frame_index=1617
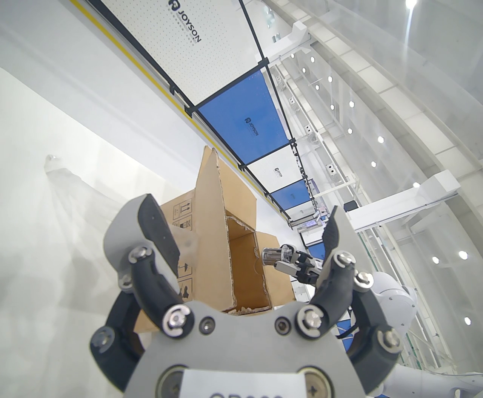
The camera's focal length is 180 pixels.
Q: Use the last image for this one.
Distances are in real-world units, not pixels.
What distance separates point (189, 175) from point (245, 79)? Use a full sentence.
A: As the crow flies, point (189, 175) to point (245, 79) is 1.36 m.
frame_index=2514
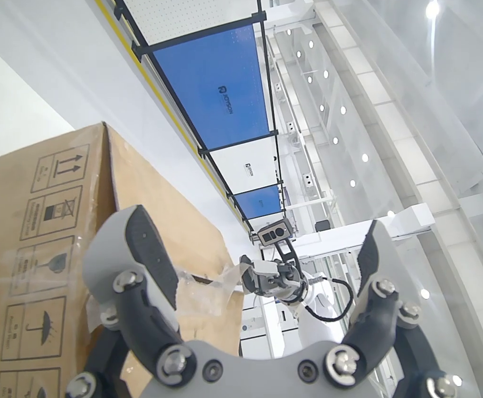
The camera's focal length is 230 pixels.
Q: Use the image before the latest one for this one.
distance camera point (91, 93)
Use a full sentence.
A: Relative to the camera, point (91, 93) sits at a depth of 1.11 m.
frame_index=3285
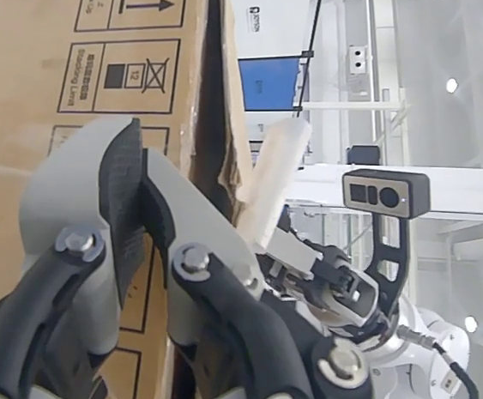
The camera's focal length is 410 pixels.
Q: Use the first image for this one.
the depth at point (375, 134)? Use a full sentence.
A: From the lens, point (375, 134) is about 5.54 m away.
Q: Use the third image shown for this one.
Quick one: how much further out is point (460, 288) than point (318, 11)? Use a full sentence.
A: The extra depth of point (460, 288) over point (318, 11) is 3.23 m.
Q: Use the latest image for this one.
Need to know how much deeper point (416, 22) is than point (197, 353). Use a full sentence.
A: Point (416, 22) is farther from the camera than point (197, 353) by 6.11 m.
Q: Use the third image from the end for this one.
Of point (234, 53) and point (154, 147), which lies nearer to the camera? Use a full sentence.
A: Between point (234, 53) and point (154, 147), the one more in the foreground is point (154, 147).
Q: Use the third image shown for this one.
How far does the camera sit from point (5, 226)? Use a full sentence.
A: In camera coordinates, point (5, 226) has a depth of 0.13 m.
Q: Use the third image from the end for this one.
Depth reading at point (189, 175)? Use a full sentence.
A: In camera coordinates, point (189, 175) has a depth of 1.81 m.
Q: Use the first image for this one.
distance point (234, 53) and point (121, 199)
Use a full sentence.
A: Point (234, 53) and point (121, 199) are 2.18 m apart.
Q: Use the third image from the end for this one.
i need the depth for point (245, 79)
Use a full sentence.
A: Point (245, 79) sits 2.13 m from the camera.
